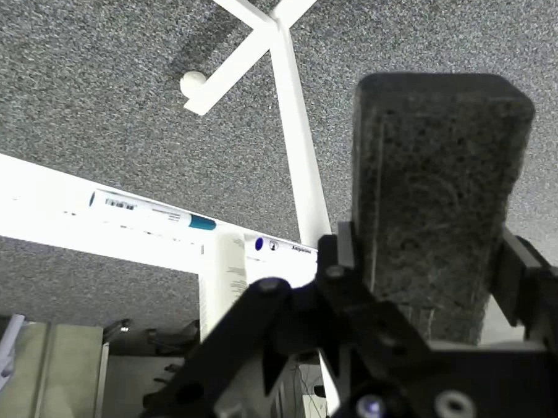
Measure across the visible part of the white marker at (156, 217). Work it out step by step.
Actual size ≈ 10.2 cm
Edges: (89, 200), (194, 228)
Apparent size = √((194 - 89)² + (228 - 200)²) = 109 px
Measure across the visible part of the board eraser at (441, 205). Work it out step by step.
Actual size ≈ 5.2 cm
Edges: (353, 198), (505, 211)
Apparent size = √((505 - 353)² + (211 - 198)²) = 153 px
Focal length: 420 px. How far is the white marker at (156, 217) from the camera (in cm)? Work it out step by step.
Depth = focal length × actual size / apparent size = 420 × 10.2 / 109 = 39.3 cm
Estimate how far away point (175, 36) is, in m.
1.134
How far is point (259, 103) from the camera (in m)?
1.386
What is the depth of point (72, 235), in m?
0.414
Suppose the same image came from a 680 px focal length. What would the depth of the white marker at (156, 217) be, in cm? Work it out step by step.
Depth = focal length × actual size / apparent size = 680 × 10.2 / 109 = 63.6 cm
